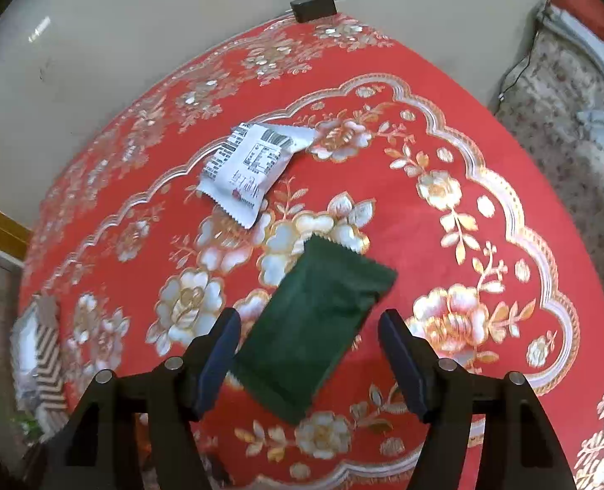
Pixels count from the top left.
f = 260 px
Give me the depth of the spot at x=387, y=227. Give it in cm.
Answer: 13.8
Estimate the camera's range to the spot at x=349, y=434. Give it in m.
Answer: 0.103
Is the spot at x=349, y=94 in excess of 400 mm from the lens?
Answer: No
